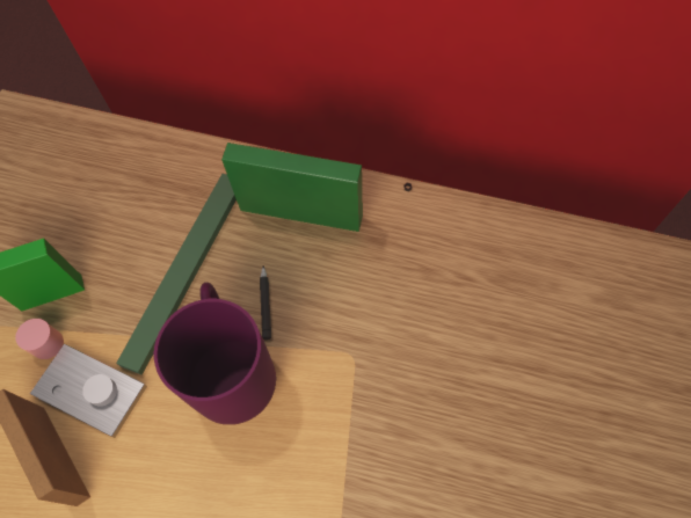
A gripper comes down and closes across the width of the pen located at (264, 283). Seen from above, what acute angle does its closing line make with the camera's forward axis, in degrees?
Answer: 85 degrees.
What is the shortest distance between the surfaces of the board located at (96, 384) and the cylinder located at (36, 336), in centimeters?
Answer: 0.5 centimetres.
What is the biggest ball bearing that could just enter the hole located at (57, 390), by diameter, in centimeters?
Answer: 1.1 centimetres.
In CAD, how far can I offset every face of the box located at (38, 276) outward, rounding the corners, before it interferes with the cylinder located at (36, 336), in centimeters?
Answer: 3.1 centimetres.
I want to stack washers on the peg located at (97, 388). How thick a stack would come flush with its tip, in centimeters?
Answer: 1.4 centimetres.
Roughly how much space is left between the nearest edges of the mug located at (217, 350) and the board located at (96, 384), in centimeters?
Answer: 4.6 centimetres.
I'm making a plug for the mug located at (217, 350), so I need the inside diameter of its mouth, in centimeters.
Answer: 9.1 centimetres.
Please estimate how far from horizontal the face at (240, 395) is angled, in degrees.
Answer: 90 degrees.
